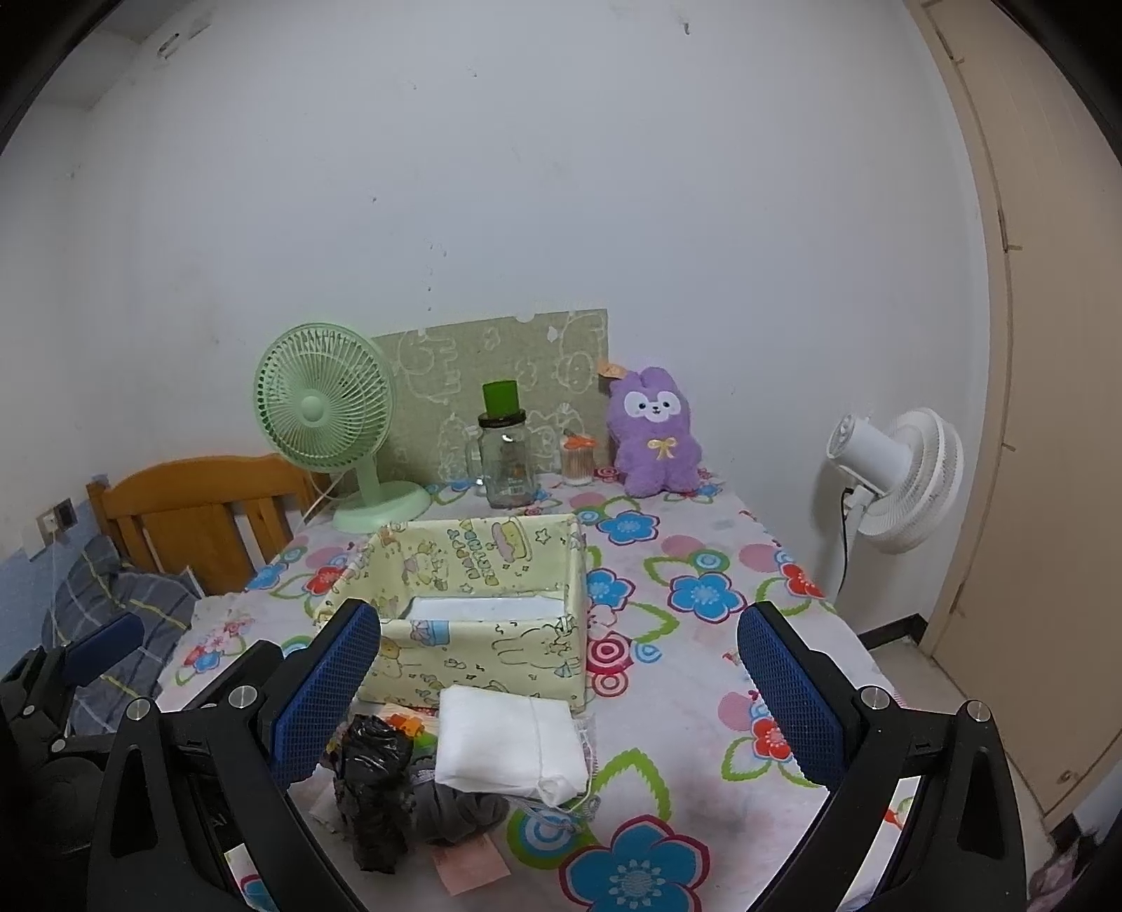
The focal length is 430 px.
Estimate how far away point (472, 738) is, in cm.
21.5
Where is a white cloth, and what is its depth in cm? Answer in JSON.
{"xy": [500, 742], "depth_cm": 21.8}
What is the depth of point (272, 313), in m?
0.653
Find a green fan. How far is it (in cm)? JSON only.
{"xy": [321, 387], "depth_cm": 49.5}
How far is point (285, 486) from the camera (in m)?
0.738
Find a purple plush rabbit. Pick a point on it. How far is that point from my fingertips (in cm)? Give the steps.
Where the fingertips would meet: pixel (561, 599), depth ~ 12.9 cm
Purple plush rabbit: pixel (649, 413), depth ~ 65.4 cm
Ahead = object depth - fingertip depth = 65.4 - 12.9 = 52.5 cm
Right of the fingertips ~ 14.0 cm
Down from the fingertips ~ -14.0 cm
Distance = sqrt(ahead**2 + right**2 + down**2) = sqrt(52.5**2 + 14.0**2 + (-14.0)**2) = 56.1 cm
